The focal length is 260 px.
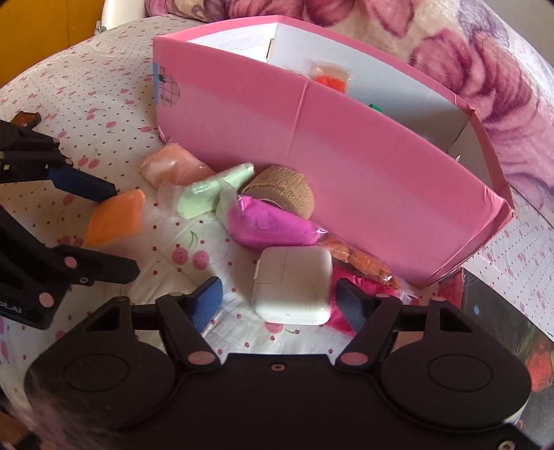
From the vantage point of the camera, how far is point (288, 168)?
0.553 feet

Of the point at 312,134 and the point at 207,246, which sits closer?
the point at 312,134

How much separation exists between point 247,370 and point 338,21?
0.52 meters

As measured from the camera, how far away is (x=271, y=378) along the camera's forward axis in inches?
2.00

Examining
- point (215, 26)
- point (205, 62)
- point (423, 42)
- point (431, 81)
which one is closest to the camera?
point (205, 62)

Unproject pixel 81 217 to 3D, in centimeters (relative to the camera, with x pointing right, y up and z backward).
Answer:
(-15.0, 0.5, -15.4)

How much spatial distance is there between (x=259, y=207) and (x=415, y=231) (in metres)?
0.10

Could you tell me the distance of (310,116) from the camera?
0.14 metres

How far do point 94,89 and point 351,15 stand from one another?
442 millimetres

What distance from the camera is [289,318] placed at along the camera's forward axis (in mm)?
136

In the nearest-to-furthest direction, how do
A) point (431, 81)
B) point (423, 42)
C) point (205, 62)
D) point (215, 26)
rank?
point (205, 62) < point (215, 26) < point (431, 81) < point (423, 42)

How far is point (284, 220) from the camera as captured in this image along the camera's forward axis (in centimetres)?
14.9

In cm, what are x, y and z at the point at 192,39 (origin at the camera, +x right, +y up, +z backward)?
(-7.3, 15.7, -17.0)

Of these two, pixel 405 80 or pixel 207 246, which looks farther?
pixel 405 80

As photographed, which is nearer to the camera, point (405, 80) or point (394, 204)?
point (394, 204)

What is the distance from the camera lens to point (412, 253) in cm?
16.4

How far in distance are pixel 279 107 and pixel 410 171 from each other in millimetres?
83

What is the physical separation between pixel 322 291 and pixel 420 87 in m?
0.27

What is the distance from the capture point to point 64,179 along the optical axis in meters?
0.13

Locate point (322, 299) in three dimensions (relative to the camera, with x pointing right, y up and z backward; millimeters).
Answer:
(23, -40, -132)

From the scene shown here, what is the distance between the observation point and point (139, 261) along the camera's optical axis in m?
0.15

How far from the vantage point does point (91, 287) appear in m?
0.13

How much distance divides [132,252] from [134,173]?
7.7 centimetres
